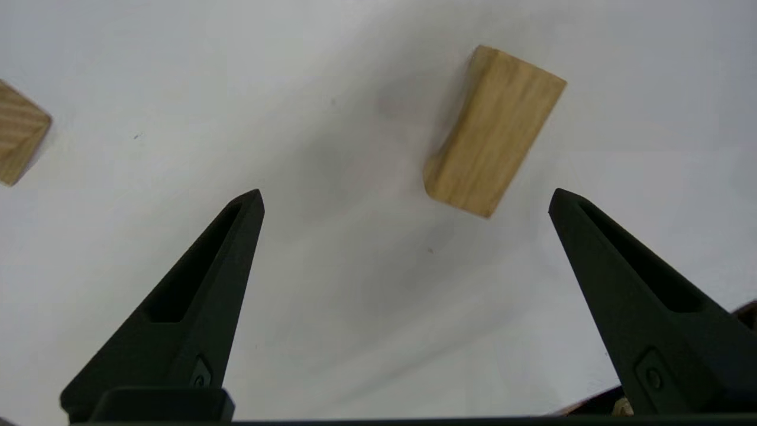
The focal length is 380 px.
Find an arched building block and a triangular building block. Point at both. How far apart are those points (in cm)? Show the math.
Arched building block: pixel (492, 132), depth ≈ 14.2 cm
Triangular building block: pixel (19, 141), depth ≈ 17.0 cm
Difference in the image plane ≈ 20.5 cm
Depth difference = 17.0 - 14.2 = 2.8 cm
Total distance = √(difference in the image plane² + depth difference²) = √(20.5² + 2.8²) = 20.7 cm
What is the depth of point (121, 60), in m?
0.162
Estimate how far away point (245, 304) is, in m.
0.223
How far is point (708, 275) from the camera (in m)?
0.209
